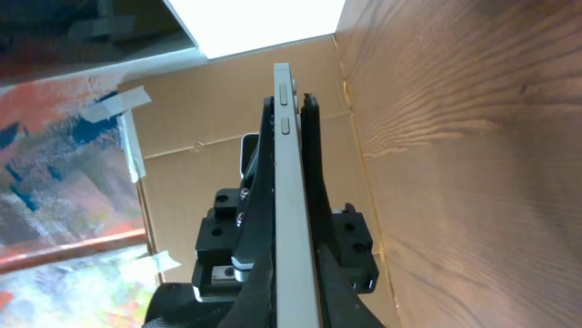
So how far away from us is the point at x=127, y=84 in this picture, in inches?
29.8 inches

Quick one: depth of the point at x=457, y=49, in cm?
30.8 centimeters

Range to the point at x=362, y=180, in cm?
76.3 centimeters

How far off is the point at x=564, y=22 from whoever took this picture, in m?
0.198 meters

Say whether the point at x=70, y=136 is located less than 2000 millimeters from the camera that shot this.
yes

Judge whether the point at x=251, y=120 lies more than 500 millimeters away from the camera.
yes

